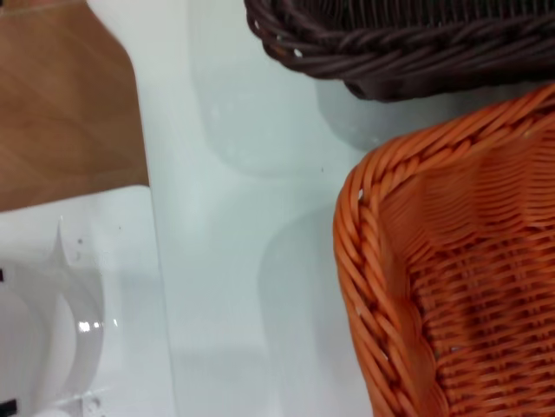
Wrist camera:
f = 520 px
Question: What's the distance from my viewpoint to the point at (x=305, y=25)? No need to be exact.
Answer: I'd say 0.18 m.

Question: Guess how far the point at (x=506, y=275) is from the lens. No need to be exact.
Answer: About 0.25 m.

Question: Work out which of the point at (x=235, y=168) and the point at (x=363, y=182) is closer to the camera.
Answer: The point at (x=363, y=182) sits closer.

